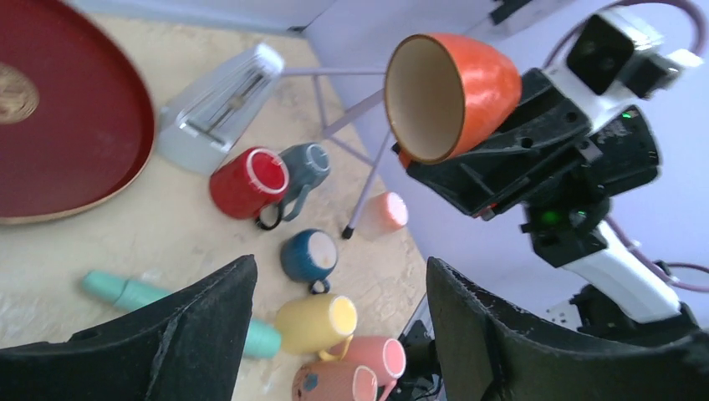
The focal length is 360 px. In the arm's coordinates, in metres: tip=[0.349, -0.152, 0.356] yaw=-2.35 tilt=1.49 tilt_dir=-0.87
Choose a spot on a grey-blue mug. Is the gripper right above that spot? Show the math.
Grey-blue mug: at (308, 163)
Where the gripper would land: (80, 367)
Offset right in the picture ≈ 0.162 m
Offset up in the picture ≈ 0.297 m
Picture right, in the arm's axes = (cos(yaw), sin(yaw)) = (cos(-2.35), sin(-2.35)) = (-0.703, -0.711)
Picture up, in the arm's axes = (-sin(yaw), cos(yaw)) = (0.711, -0.703)
Move = offset right * picture right + offset up * picture up = 0.162 * (-0.703, -0.711) + 0.297 * (0.711, -0.703) = (0.097, -0.324) m
Target = tip + move = (0.349, -0.152) + (0.097, -0.324) = (0.446, -0.476) m
Length of the move = sqrt(0.097^2 + (-0.324)^2) = 0.338 m
Lined up (within 0.02 m)? 0.338 >= 0.02, so no
